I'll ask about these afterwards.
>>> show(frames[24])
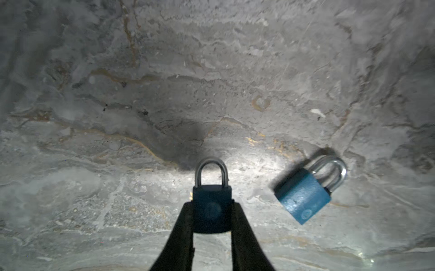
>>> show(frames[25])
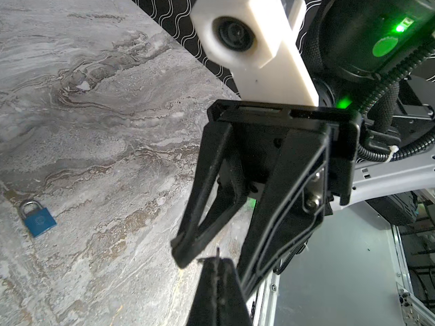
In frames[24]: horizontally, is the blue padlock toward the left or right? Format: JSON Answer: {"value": "right"}
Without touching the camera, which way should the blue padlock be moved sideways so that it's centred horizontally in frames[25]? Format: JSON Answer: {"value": "right"}
